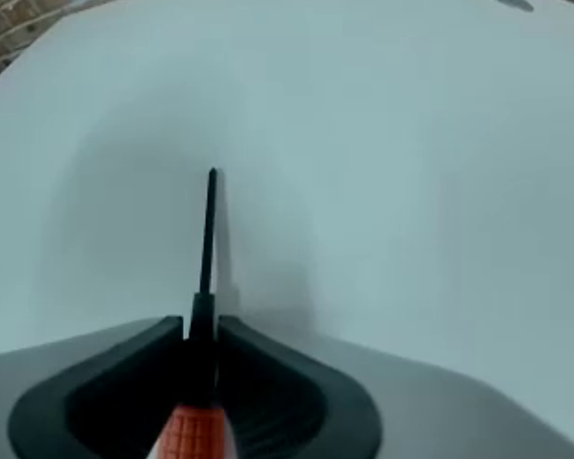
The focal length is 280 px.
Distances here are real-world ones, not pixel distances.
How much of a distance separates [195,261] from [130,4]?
0.454 m

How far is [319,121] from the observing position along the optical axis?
17.8 centimetres

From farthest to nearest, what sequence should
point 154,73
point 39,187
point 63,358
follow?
1. point 154,73
2. point 39,187
3. point 63,358

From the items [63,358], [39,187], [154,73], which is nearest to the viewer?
[63,358]

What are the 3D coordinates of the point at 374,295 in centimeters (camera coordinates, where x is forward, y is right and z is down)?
(13.3, 4.0, 3.0)

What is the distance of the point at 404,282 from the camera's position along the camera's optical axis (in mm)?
135

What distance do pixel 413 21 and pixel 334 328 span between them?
284 millimetres

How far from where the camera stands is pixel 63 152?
0.175 metres

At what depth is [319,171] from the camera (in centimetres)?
16.2

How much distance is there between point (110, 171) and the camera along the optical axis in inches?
6.53

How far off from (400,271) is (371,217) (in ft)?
0.099

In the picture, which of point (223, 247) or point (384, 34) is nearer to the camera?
point (223, 247)

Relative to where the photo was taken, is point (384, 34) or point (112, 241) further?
point (384, 34)

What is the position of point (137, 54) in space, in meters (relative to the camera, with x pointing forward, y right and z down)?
(0.233, -0.151, -0.188)

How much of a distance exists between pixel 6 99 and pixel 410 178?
46.2 centimetres

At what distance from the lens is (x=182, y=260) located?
0.140m

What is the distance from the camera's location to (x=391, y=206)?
0.152 metres

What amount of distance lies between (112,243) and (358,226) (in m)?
0.137

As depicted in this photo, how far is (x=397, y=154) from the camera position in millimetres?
166

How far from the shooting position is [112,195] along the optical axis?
157mm

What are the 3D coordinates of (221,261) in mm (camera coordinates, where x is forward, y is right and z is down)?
(139, -32, 17)

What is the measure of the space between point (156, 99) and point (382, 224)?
0.632ft

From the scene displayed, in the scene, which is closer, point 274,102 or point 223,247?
point 223,247
